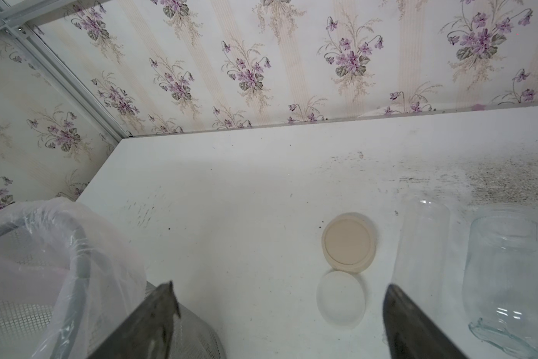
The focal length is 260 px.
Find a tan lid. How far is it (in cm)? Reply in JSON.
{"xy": [349, 236], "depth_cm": 41.1}
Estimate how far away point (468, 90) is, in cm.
52.2
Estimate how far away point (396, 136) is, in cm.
51.7
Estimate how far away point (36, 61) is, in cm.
67.2
